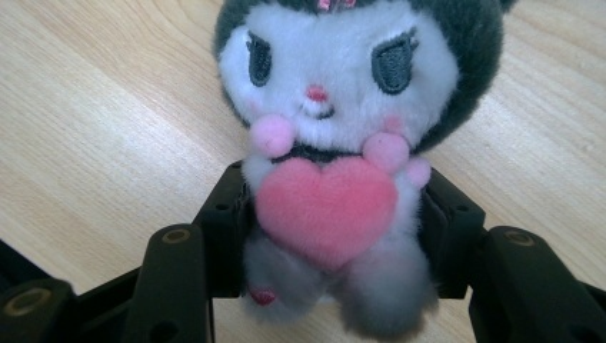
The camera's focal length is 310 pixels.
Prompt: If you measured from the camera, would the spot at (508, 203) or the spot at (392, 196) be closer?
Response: the spot at (392, 196)

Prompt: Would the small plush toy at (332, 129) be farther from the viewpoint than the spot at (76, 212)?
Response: no

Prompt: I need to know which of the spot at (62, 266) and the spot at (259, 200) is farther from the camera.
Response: the spot at (62, 266)

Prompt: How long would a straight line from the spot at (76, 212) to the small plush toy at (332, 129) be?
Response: around 13.1cm

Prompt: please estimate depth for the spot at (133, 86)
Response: around 13.5cm

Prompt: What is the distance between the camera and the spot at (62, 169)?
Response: around 13.8cm

